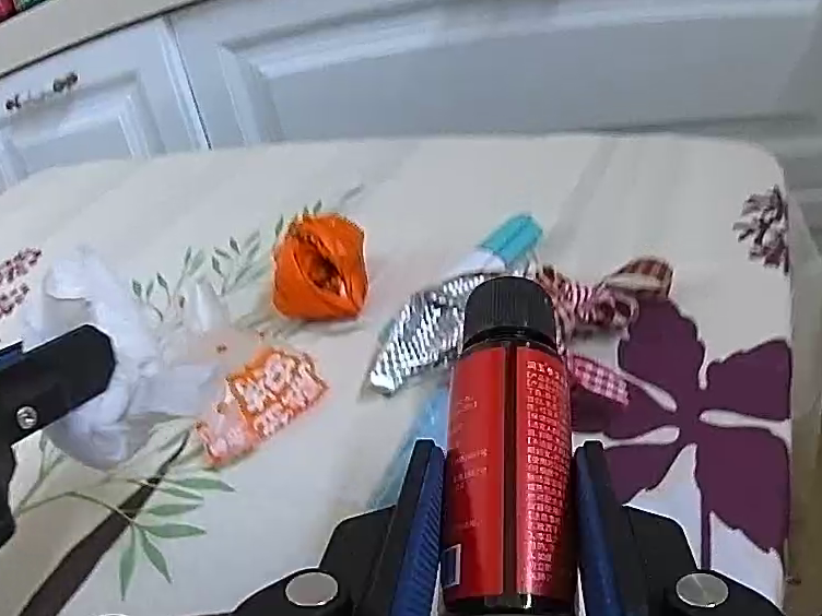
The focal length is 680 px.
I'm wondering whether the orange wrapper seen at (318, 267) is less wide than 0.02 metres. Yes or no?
No.

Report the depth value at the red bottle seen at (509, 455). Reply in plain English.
I'd say 0.110 metres.

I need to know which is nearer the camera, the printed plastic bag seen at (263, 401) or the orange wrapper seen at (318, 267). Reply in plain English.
The printed plastic bag is closer.

